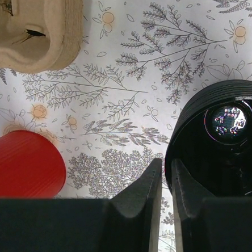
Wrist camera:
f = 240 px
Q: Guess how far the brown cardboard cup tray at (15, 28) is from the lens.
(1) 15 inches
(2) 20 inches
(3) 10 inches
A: 3
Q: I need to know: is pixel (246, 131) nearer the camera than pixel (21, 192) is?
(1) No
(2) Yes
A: 2
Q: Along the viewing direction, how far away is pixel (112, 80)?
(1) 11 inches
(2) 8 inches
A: 1
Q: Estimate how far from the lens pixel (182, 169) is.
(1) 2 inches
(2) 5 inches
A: 2
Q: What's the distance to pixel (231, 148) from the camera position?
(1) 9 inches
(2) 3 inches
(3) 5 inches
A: 1
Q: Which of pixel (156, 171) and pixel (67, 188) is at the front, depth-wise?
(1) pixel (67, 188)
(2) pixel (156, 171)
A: 2
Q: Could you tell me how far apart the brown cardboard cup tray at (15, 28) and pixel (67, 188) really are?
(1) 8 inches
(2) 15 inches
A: 1
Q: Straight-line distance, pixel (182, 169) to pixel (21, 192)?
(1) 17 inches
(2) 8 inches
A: 2
